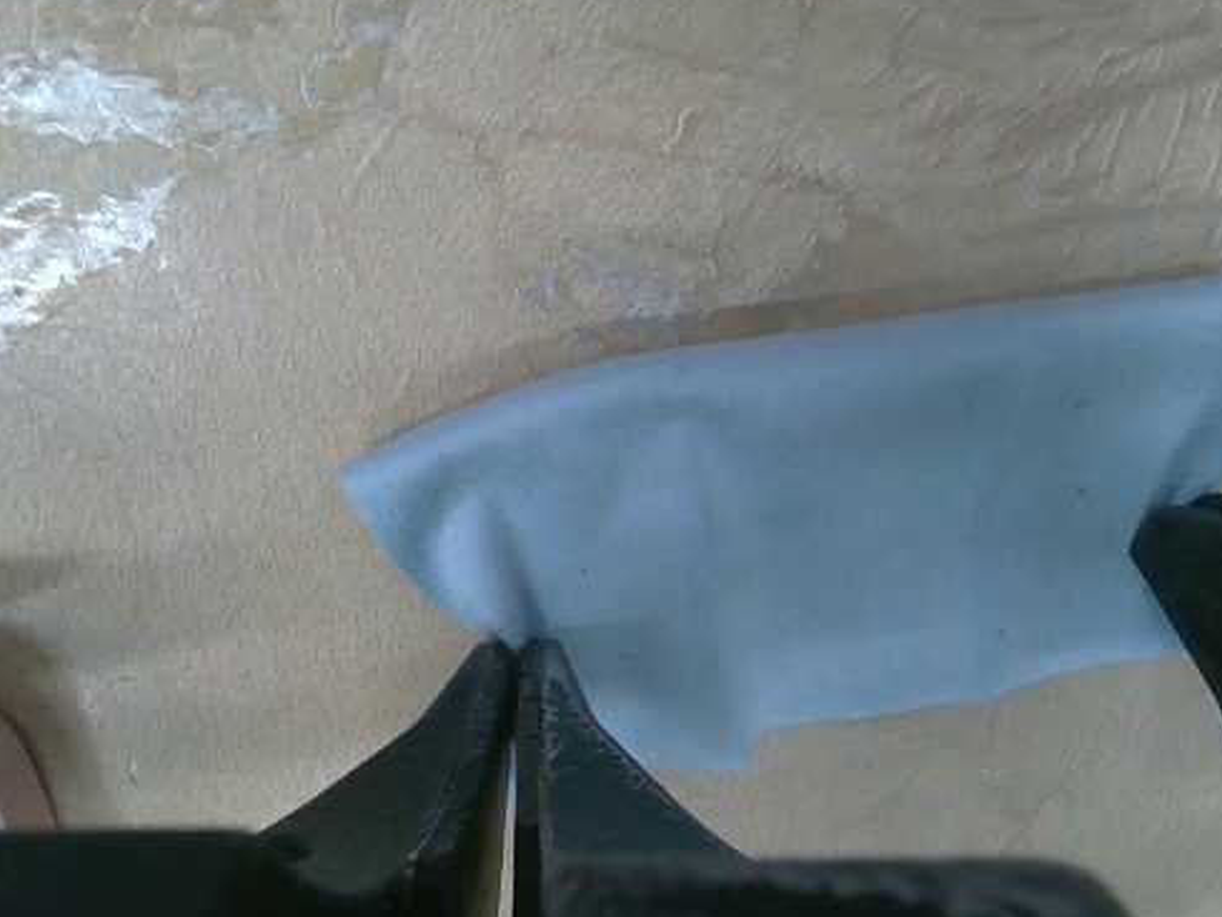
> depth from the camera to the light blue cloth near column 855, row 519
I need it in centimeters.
14.9 centimeters.
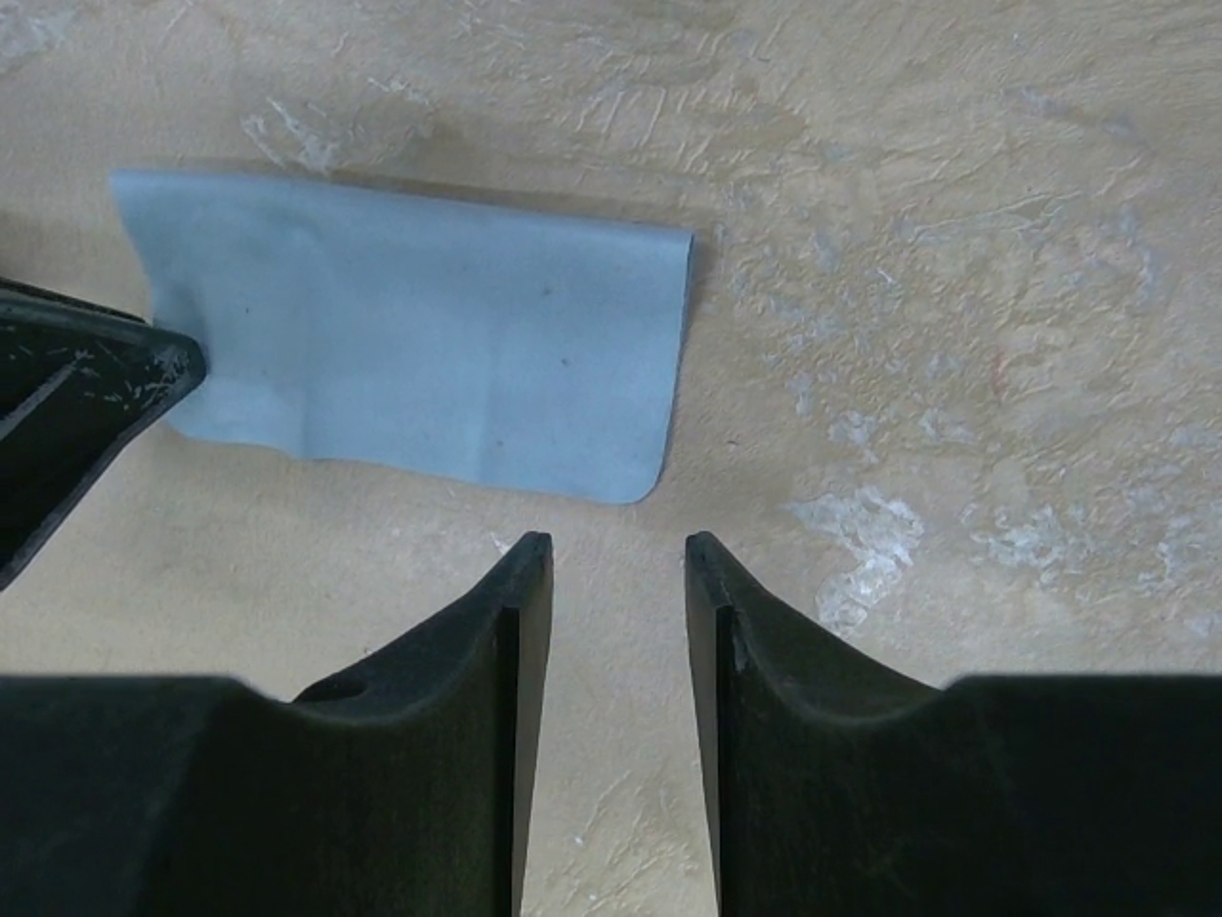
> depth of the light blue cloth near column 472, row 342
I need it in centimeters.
17.7 centimeters.
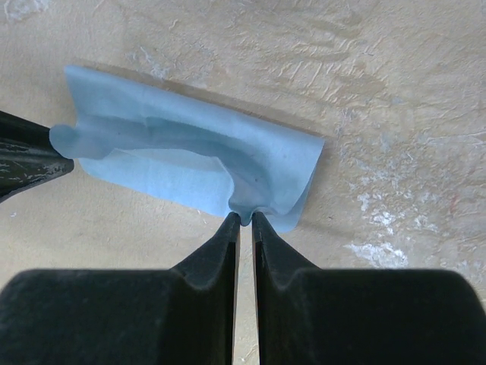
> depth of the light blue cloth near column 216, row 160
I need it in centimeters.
15.8 centimeters.
